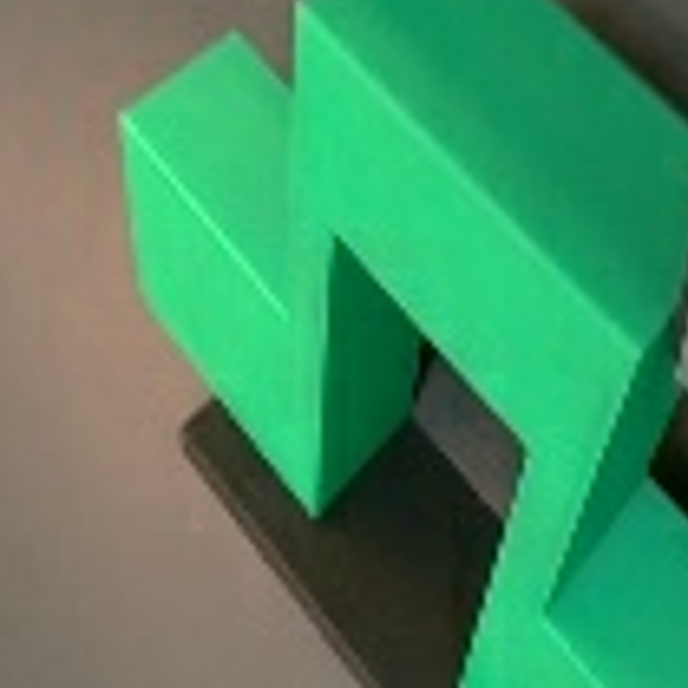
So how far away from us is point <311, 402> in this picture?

19.8 cm from the camera.

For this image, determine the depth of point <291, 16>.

It's 25.6 cm away.

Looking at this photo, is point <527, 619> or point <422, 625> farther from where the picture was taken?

The more distant is point <422, 625>.

